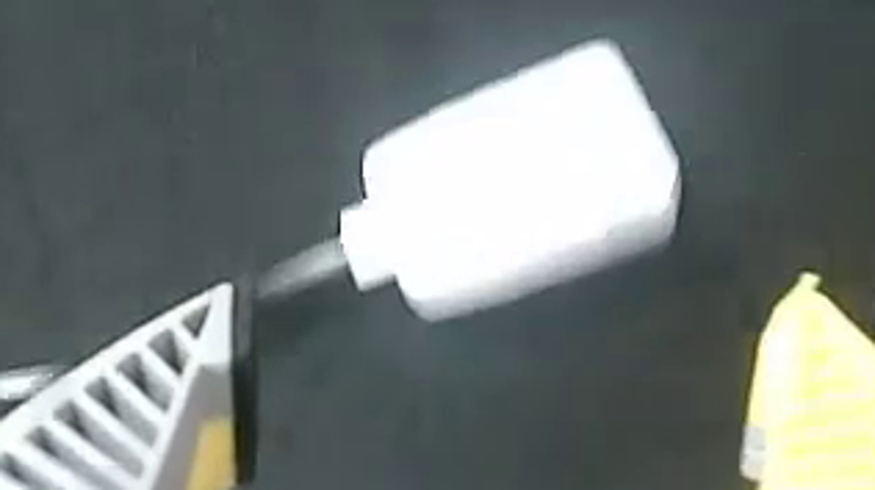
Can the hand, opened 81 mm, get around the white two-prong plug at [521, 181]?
Yes
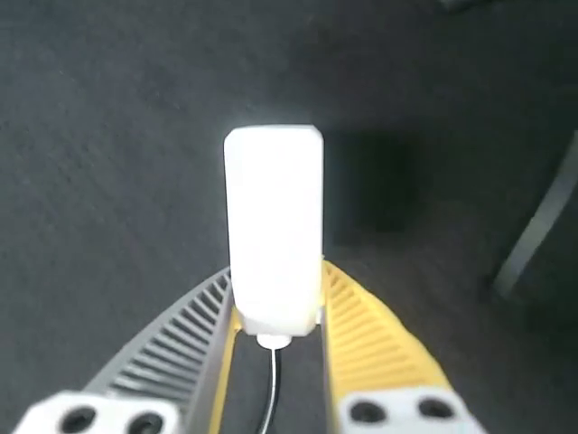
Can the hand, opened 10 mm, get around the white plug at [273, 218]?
No
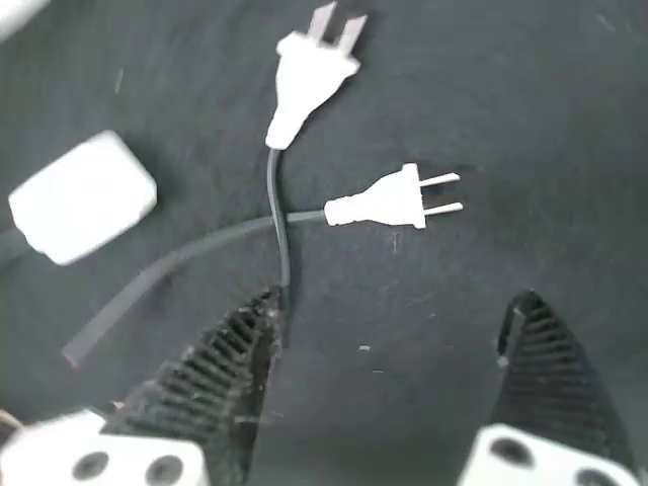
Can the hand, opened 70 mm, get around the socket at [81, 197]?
Yes
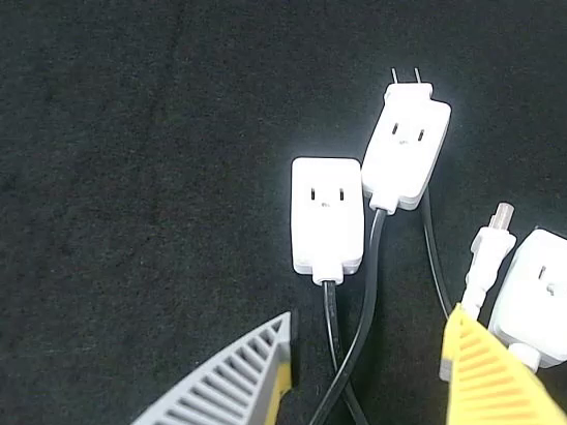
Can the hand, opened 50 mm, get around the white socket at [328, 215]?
Yes
